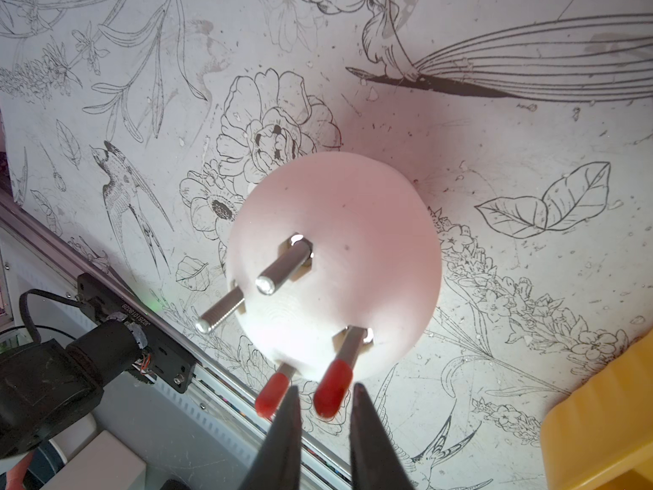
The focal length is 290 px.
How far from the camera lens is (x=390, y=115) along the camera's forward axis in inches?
7.27

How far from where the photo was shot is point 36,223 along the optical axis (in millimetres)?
397

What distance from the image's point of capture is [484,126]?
6.64 inches

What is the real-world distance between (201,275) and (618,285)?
1.101 ft

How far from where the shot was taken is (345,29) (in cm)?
17.7

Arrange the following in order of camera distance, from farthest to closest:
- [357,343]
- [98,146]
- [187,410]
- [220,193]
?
[187,410] > [98,146] > [220,193] > [357,343]

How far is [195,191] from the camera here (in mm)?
267

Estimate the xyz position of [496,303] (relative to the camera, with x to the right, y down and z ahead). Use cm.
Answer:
(11.9, 3.8, 20.3)

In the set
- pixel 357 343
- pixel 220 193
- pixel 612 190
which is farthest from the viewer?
pixel 220 193

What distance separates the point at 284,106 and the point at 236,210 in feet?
0.318

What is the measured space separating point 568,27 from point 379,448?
195 millimetres

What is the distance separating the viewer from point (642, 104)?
14.2 cm

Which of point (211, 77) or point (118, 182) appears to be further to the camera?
point (118, 182)

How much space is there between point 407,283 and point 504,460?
234 millimetres

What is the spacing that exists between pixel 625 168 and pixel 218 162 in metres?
0.271

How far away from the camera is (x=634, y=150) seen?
0.489 feet

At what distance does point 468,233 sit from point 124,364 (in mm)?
409

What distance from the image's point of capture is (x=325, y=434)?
1.066 ft

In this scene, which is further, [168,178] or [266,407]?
[168,178]

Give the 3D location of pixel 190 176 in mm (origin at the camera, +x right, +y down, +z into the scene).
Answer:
(-127, -59, 264)

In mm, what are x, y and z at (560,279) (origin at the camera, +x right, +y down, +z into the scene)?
(148, 20, 183)

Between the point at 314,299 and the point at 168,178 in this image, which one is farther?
the point at 168,178

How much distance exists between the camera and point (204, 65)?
219mm
